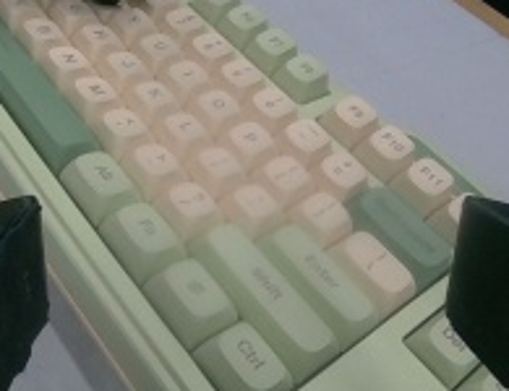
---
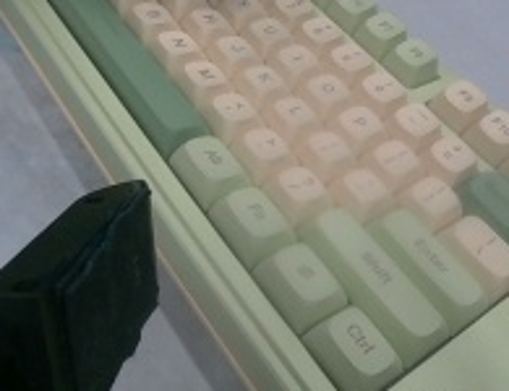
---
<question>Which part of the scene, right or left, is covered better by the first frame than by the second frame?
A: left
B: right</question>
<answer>B: right</answer>
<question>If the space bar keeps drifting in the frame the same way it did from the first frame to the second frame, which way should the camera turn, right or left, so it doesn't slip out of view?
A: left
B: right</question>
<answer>B: right</answer>
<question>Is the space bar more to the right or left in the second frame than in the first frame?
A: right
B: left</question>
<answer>A: right</answer>
